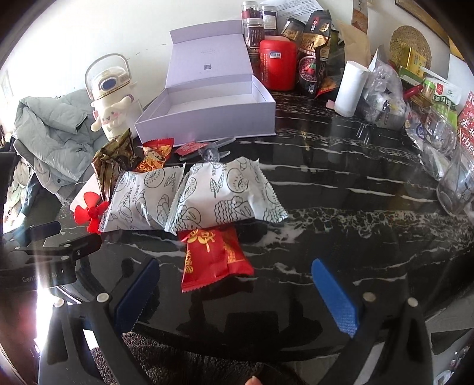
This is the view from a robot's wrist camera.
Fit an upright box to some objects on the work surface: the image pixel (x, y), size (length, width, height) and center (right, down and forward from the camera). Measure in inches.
- red snack packet: [212, 255], [2.2, 2.1, 1.4], [-0.8, 2.1, 5.6] in

